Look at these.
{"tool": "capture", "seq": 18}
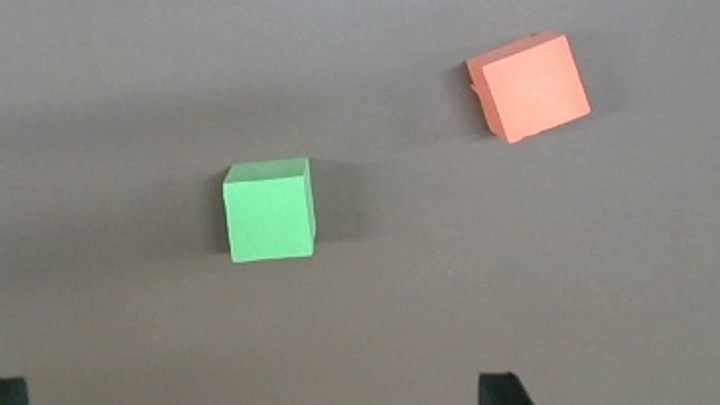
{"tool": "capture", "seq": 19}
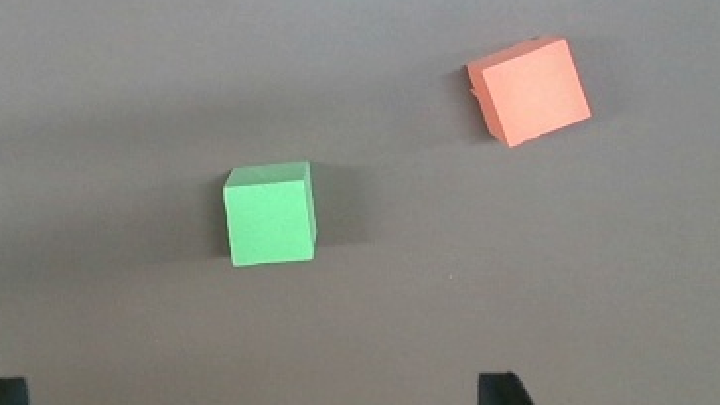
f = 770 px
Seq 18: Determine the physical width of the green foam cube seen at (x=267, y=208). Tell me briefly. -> Somewhere near 6.2 cm.
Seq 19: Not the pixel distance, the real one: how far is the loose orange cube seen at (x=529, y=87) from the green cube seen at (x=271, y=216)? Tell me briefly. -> Roughly 20.3 cm.
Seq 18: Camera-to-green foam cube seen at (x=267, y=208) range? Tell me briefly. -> Somewhere near 54.9 cm.
